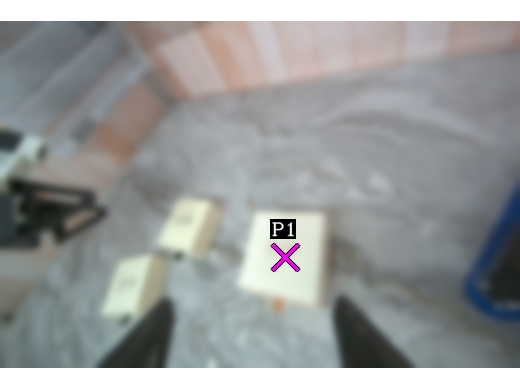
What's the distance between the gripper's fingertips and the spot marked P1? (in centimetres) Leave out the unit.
15.5
